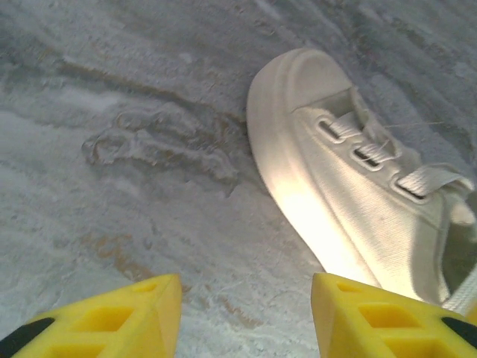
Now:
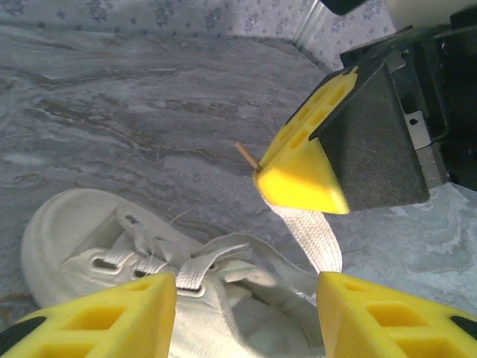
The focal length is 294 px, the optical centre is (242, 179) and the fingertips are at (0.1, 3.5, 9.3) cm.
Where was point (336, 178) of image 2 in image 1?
out of view
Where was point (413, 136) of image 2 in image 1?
out of view
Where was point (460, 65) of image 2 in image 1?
out of view
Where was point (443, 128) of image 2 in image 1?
out of view
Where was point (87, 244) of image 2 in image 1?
[320, 104]
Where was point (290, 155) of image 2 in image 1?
out of view
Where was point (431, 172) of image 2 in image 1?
out of view
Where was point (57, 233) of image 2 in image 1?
[301, 80]
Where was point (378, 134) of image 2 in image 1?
out of view
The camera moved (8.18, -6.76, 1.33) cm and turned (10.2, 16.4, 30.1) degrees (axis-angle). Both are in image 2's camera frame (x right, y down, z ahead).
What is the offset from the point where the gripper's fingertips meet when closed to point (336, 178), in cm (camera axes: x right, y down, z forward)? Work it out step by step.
In image 1: out of view, so can't triangulate
Estimated depth ≈ 11.5 cm
Right of the camera = (x - centre x) * depth / focal length = (336 - 242) * 11.5 / 294 = 3.7 cm
Down from the camera = (y - centre y) * depth / focal length = (178 - 179) * 11.5 / 294 = 0.0 cm
From the fingertips = (right, down, depth) - fingertips = (3.7, 0.0, 11.5) - (0.1, 3.5, 9.3) = (3.6, -3.5, 2.2) cm
Is that point where the fingertips would close? no
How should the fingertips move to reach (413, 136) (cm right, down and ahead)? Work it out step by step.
In image 1: out of view, so can't triangulate
Estimated depth ≈ 11.6 cm
Right of the camera = (x - centre x) * depth / focal length = (413 - 242) * 11.6 / 294 = 6.7 cm
Down from the camera = (y - centre y) * depth / focal length = (136 - 179) * 11.6 / 294 = -1.7 cm
From the fingertips = (right, down, depth) - fingertips = (6.7, -1.7, 11.6) - (0.1, 3.5, 9.3) = (6.6, -5.2, 2.3) cm
Is that point where the fingertips would close? no
